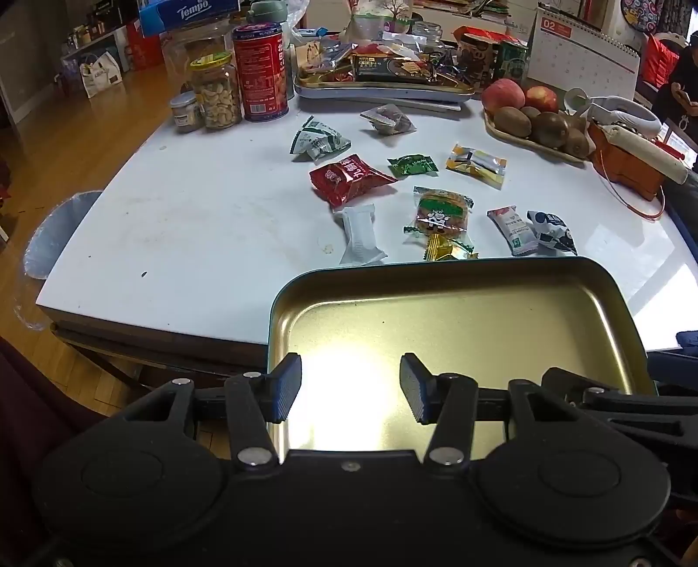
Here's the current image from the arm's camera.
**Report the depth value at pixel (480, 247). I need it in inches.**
Roughly 12.3 inches.

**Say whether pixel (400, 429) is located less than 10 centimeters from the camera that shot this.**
No.

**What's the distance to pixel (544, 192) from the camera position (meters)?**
Roughly 0.376 meters.

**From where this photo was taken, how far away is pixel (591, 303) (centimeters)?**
Roughly 26.0 centimeters.

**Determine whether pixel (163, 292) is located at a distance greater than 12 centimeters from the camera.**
Yes.

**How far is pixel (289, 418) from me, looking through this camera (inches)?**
Roughly 8.4 inches.

